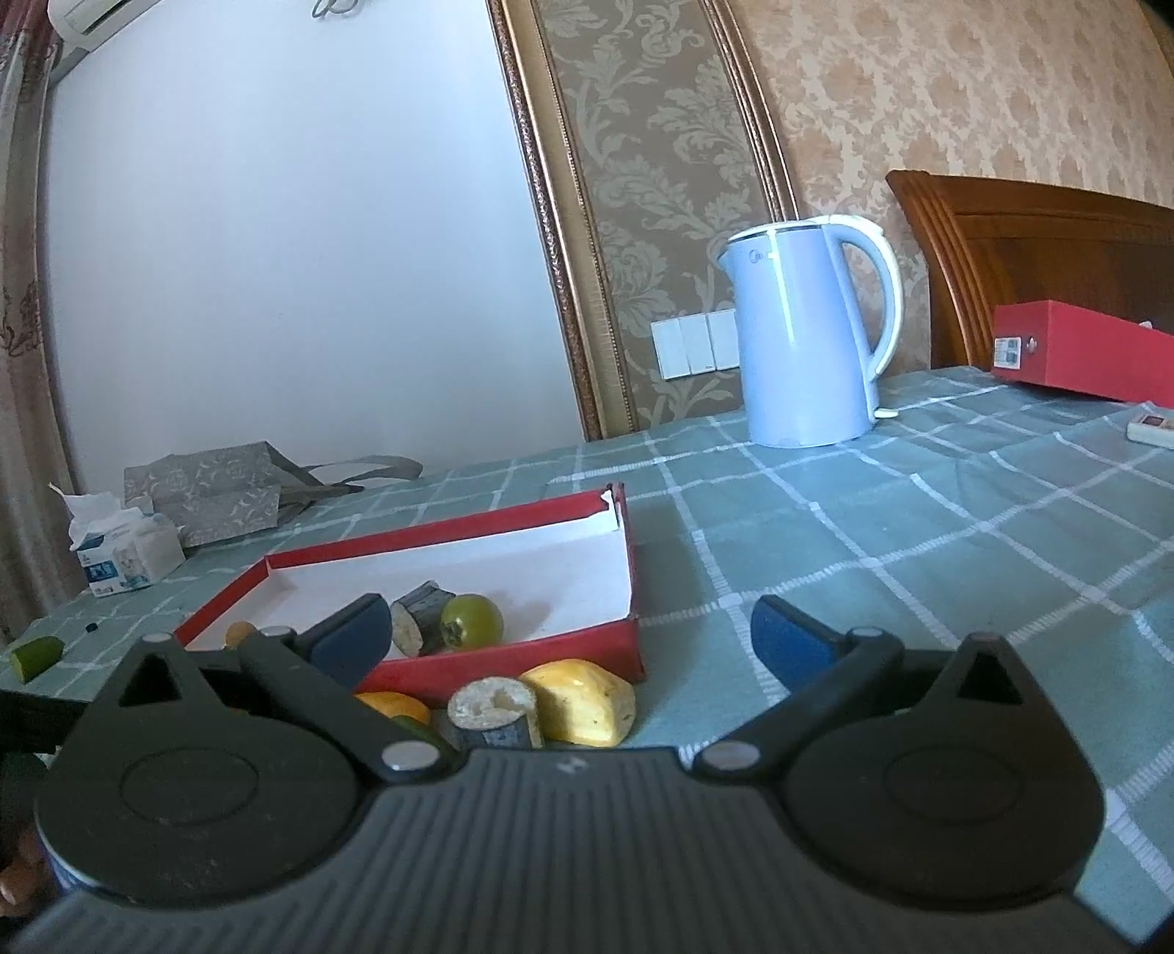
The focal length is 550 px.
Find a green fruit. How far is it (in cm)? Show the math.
Pixel: (470, 617)
Opposite edges: (440, 625), (502, 617)
Size in pixels = sqrt((502 - 440)^2 + (625 - 617)^2) = 63 px
Actual size: about 3.3 cm
Distance from the camera = focal length * actual size / size in pixels = 550 * 3.3 / 63 = 28.8 cm
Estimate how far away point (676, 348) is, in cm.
80.5
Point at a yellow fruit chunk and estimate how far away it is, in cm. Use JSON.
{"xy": [585, 704], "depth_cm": 19.3}
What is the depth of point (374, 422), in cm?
91.8
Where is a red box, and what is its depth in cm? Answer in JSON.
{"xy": [556, 564], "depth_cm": 37.2}
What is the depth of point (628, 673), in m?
0.23
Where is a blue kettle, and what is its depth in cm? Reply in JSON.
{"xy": [813, 369], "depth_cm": 50.5}
